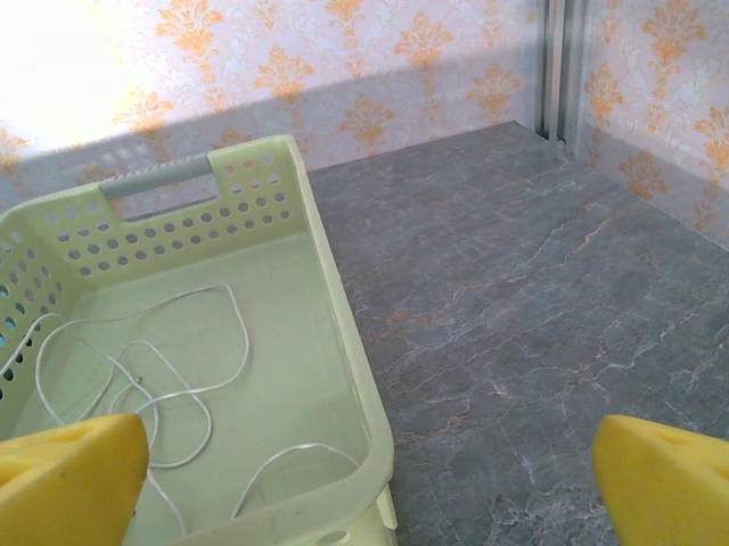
- For this image, determine the depth of the point at (51, 253). I need it in inches.
- ~12.9 inches
- how far the point at (709, 91) from the point at (194, 453)
I need it in inches.
- ~16.3 inches
- Give me the range from the camera to the point at (576, 421). I need it in inches.
- ~7.7 inches
- Is the point at (709, 91) at less than 5.6 inches from the camera?
- nope
- The point at (436, 463) or the point at (588, 30), farther from camera?
- the point at (588, 30)
- Camera-to-point at (678, 187) range, in inches?
- ~14.7 inches
- Estimate the distance that separates the point at (678, 187) and the point at (576, 421). I need it in inches.
- ~11.1 inches
- Camera distance of the point at (194, 453), in inches?
- ~8.4 inches
